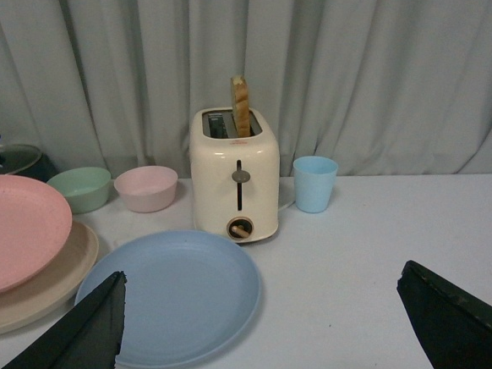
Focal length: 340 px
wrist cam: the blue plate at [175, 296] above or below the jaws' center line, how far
0.261m down.
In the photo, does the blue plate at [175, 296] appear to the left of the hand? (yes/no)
Yes.
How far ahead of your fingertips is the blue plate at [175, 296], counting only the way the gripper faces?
About 0.239m.
